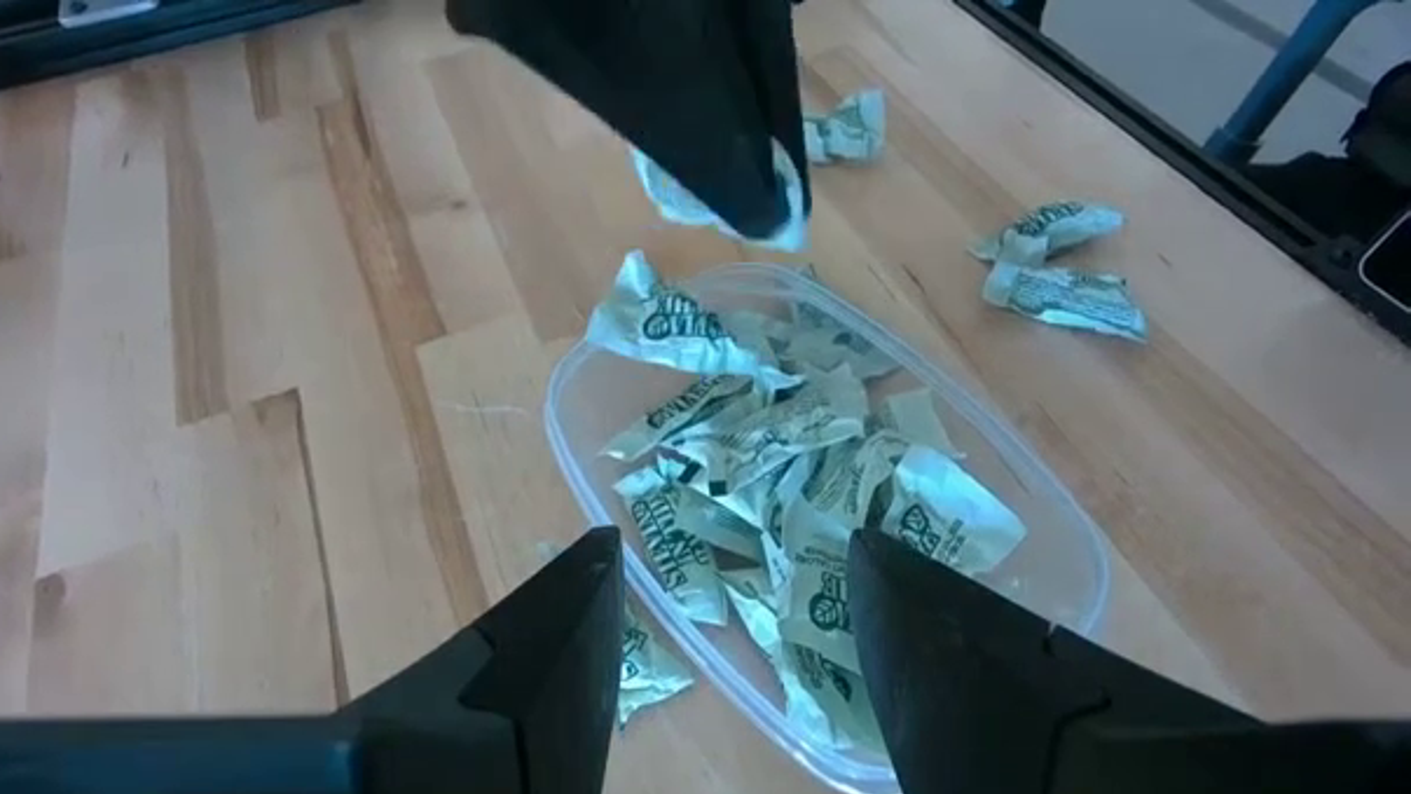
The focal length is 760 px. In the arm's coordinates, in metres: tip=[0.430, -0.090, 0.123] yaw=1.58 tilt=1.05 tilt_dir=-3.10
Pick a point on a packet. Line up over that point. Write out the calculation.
Packet: pixel (1061, 226)
Spot straight below the gripper: (739, 776)
Error right in the picture: about 0.134 m
Error up in the picture: about 0.187 m
Picture right, in the arm's axes = (cos(yaw), sin(yaw)) = (cos(1.58), sin(1.58)) = (-0.009, 1.000)
Picture up, in the arm's axes = (-sin(yaw), cos(yaw)) = (-1.000, -0.009)
Move = error right * picture right + error up * picture up = 0.134 * (-0.009, 1.000) + 0.187 * (-1.000, -0.009) = (-0.188, 0.132) m
Goal = tip + move = (0.430, -0.090) + (-0.188, 0.132) = (0.242, 0.042) m
Length of the move = sqrt((-0.188)^2 + 0.132^2) = 0.230 m
Lined up before moving (within 0.02 m)? 0.230 >= 0.02, so no
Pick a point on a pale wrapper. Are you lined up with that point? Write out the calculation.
Pale wrapper: pixel (1065, 296)
Spot straight below the gripper: (739, 776)
Error right in the picture: about 0.124 m
Error up in the picture: about 0.151 m
Picture right, in the arm's axes = (cos(yaw), sin(yaw)) = (cos(1.58), sin(1.58)) = (-0.009, 1.000)
Picture up, in the arm's axes = (-sin(yaw), cos(yaw)) = (-1.000, -0.009)
Move = error right * picture right + error up * picture up = 0.124 * (-0.009, 1.000) + 0.151 * (-1.000, -0.009) = (-0.152, 0.123) m
Goal = tip + move = (0.430, -0.090) + (-0.152, 0.123) = (0.278, 0.033) m
Length of the move = sqrt((-0.152)^2 + 0.123^2) = 0.196 m
Lined up (within 0.02 m)? 0.196 >= 0.02, so no
